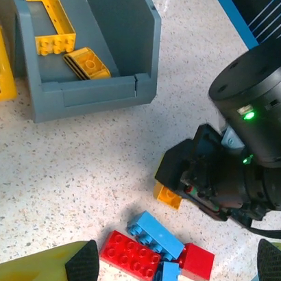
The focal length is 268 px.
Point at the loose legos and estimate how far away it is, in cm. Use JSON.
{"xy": [127, 253], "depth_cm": 29.0}
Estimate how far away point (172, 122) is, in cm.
41.4
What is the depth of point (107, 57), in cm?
39.4
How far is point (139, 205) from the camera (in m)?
0.338
